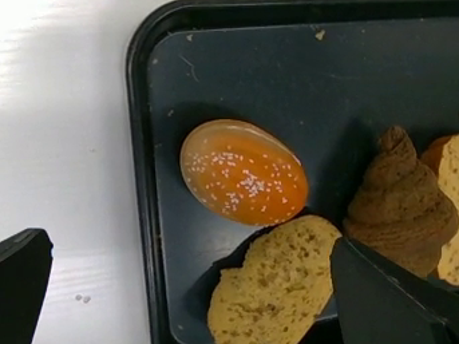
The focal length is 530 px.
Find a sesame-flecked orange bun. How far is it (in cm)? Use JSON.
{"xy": [240, 170], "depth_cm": 28.7}
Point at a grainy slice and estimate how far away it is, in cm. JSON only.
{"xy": [269, 300], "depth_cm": 33.2}
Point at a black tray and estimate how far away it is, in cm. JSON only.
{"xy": [325, 70], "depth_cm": 33.7}
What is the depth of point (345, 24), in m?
0.335
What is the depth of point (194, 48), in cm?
30.7
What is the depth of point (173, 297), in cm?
34.1
